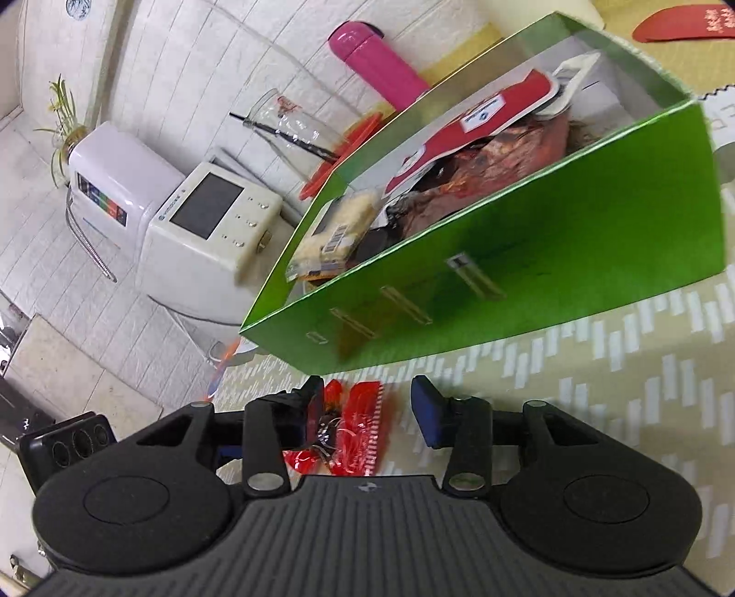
Could you estimate how far pixel 192,348 is from the camera? Tell me briefly. It's roughly 39.0 inches from the lens.
Compute the depth of pixel 201,266 in camera coordinates. Tell me briefly. Pixel 201,266 sits about 25.0 inches away.
Is pixel 314,211 more in the foreground than pixel 385,548? no
What is the depth value of pixel 633,169? Tell me briefly. Maybe 2.6 inches.
Report the depth value at pixel 226,194. Tell me briefly. Close to 26.3 inches.
